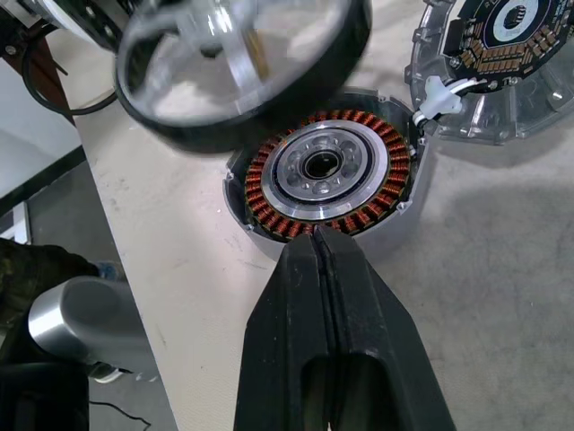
[request] Of the two, the point at <481, 387> and the point at <410, 173>, which one is farther back?
[reply] The point at <410, 173>.
[request] Not the pixel distance, the real one: how far is the point at <99, 329> from the point at <450, 368>?
[reply] 334mm.
[request] does the point at <444, 162> sit closer to the lens than the point at <552, 277> does
[reply] No.
[request] What's the camera's distance to the point at <517, 221>?
[reply] 141mm.
[request] Could you estimate how far the point at <450, 368> is from the camera?
[reply] 124mm.
[request] What's the depth to the point at <99, 329>?
[reply] 347mm.
[request] Tell me the distance between the point at <481, 387> and the point at <410, 173>.
[reply] 81mm.
